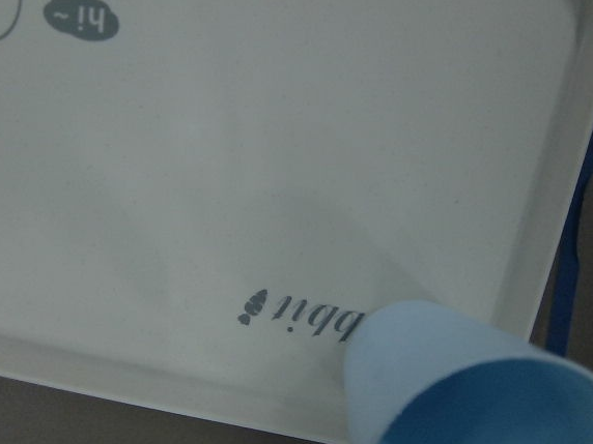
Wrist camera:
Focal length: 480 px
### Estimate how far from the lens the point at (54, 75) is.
about 184 millimetres

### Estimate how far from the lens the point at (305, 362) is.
about 205 millimetres

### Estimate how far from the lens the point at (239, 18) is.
about 187 millimetres

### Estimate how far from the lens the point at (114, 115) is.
about 188 millimetres

